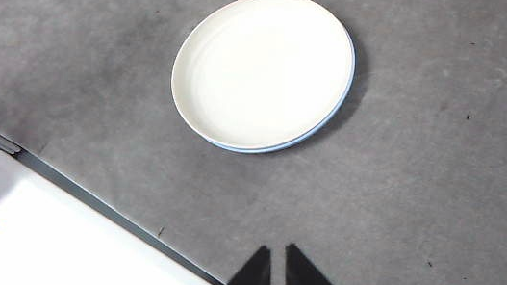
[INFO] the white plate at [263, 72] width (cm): 19.6
